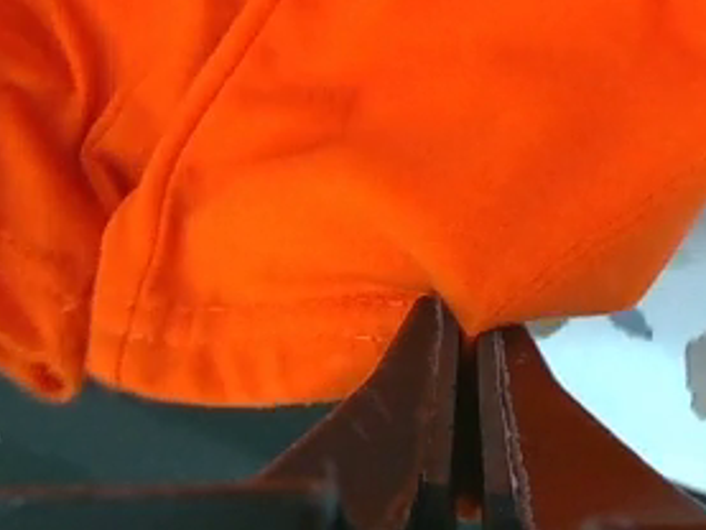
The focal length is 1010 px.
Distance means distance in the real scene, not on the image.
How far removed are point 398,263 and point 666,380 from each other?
8.9 cm

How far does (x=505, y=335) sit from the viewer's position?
12.4 centimetres

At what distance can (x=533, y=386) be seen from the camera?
10.6cm

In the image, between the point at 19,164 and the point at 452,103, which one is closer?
the point at 452,103

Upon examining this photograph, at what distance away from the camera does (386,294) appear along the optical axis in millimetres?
161

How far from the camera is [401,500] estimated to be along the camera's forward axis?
3.04 inches

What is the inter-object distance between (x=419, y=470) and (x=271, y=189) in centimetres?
9.7

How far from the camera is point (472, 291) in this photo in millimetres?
150

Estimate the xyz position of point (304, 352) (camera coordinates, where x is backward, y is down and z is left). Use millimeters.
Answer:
(-170, 14, 7)

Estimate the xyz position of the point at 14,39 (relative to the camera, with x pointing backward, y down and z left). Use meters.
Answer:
(-0.206, -0.045, 0.067)

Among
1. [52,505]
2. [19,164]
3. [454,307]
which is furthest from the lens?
[19,164]

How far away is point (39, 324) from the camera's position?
0.637 feet

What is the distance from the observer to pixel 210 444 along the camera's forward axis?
0.900ft

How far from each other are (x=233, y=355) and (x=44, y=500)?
0.473 ft

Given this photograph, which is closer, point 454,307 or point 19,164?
point 454,307

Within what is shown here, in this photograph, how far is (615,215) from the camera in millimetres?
163

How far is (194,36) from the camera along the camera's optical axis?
0.20 meters

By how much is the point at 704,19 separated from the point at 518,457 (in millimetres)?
105

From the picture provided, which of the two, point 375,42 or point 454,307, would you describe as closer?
point 454,307

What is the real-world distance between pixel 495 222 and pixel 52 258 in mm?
87

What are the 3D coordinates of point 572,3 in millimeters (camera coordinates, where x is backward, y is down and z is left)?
(-171, -46, -39)

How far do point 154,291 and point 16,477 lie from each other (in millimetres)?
151

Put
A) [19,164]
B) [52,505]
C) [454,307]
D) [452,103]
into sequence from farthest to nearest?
1. [19,164]
2. [452,103]
3. [454,307]
4. [52,505]
